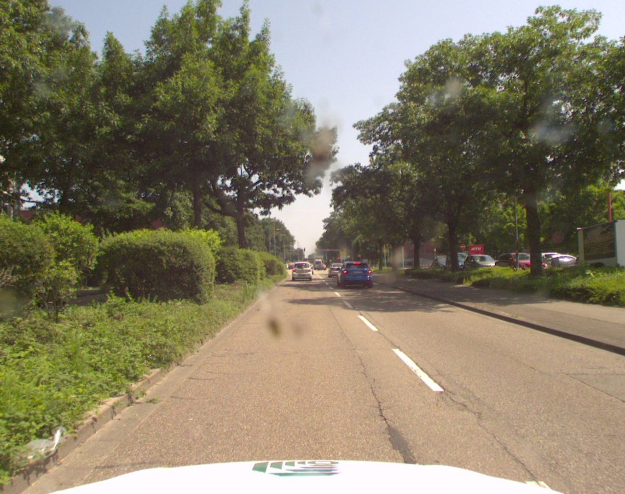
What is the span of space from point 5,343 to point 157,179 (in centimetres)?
1187

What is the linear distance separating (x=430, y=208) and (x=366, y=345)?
2285 cm

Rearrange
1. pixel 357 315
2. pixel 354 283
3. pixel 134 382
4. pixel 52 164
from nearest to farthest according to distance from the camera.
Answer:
pixel 134 382 → pixel 357 315 → pixel 354 283 → pixel 52 164

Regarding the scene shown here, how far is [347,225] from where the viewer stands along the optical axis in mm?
62164

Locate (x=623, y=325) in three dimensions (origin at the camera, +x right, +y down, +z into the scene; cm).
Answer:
(620, 156, 1092)

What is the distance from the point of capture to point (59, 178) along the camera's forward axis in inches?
1432

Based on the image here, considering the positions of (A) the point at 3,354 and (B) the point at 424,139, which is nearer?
(A) the point at 3,354

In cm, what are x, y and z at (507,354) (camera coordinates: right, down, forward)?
(316, 174, 878)

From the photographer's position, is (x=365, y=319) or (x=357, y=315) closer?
(x=365, y=319)

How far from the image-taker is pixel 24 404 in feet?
12.9

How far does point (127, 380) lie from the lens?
595 centimetres

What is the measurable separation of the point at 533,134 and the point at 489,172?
507 cm

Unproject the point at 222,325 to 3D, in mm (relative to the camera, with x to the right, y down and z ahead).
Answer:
(-2078, 1779, 11975)

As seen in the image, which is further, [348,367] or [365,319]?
[365,319]

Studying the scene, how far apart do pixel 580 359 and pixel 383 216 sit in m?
39.4

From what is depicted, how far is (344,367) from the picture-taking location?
7.64 metres

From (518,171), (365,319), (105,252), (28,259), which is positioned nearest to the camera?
(28,259)

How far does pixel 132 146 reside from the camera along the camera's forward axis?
18.8 m

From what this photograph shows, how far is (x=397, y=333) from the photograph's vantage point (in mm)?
11451

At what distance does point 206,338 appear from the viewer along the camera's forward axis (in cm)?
1012

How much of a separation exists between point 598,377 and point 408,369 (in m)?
2.41

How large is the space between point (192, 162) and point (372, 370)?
13066mm

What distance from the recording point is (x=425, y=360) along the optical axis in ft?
27.2
